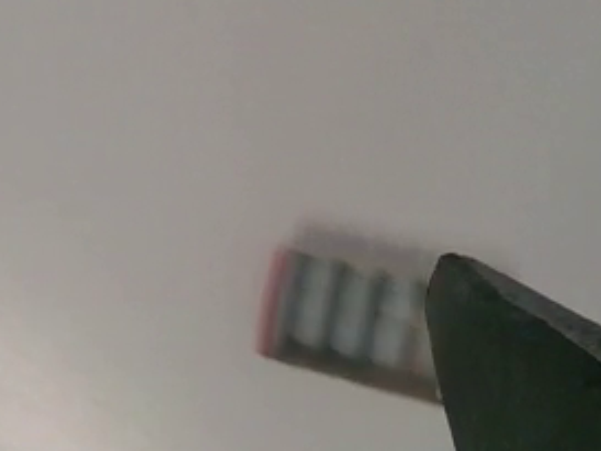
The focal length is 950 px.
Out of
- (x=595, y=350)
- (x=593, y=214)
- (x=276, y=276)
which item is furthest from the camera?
(x=276, y=276)

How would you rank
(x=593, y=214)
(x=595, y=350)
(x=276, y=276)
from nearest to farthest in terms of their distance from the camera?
(x=595, y=350), (x=593, y=214), (x=276, y=276)

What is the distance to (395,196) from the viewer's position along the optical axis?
0.307 meters

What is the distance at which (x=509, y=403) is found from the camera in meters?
0.123

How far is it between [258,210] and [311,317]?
0.128 ft

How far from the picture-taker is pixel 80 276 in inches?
13.09

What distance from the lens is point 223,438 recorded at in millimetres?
330

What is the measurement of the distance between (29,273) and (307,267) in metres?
0.103

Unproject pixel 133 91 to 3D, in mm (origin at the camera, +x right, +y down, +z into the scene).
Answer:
(-58, -46, 320)

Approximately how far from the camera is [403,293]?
307 mm

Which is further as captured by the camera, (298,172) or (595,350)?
(298,172)

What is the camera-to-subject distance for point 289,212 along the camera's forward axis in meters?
0.315

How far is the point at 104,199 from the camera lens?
32.7cm

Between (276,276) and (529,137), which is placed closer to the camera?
(529,137)

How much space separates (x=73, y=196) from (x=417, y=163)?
119 mm

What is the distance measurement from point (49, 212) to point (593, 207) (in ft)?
0.587

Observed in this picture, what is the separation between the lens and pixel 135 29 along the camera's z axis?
1.039 feet

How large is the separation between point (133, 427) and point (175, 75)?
0.125m

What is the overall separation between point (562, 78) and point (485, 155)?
0.032 meters

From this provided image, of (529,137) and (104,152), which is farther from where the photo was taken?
(104,152)

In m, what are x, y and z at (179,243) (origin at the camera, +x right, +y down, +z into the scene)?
(-0.042, 0.006, 0.324)

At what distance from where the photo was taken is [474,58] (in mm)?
298

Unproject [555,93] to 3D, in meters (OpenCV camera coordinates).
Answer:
(0.075, -0.040, 0.295)
